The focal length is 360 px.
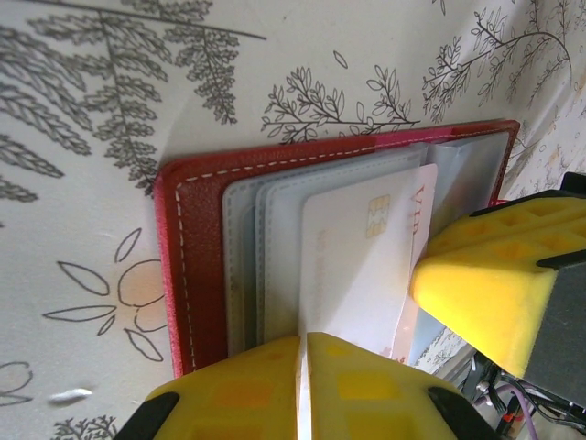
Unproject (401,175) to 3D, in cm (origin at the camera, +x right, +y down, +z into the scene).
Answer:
(3.0, -1.3, 10.1)

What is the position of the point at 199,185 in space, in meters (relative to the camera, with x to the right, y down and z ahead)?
(-0.017, -0.006, 0.064)

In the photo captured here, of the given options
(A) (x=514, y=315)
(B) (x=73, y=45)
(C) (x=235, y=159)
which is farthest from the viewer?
(A) (x=514, y=315)

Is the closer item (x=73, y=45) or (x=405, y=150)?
(x=73, y=45)

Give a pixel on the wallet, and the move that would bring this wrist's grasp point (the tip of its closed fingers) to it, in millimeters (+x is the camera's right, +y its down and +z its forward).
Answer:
(198, 266), offset (-21, -25, -24)

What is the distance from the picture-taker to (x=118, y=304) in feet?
0.214

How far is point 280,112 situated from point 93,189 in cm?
3.8

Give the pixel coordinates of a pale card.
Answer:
(357, 266)

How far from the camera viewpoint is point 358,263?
0.329ft

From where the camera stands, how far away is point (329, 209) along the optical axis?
84 mm

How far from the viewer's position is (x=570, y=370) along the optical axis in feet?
0.332

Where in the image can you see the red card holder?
(198, 229)

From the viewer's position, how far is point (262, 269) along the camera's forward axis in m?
0.078

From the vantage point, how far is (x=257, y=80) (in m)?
0.067

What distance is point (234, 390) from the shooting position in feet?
0.212

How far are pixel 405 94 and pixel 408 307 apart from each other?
7.8 cm

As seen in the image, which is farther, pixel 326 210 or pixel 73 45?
pixel 326 210

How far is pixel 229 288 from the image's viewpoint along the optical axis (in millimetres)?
76

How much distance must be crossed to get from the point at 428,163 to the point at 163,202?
83mm
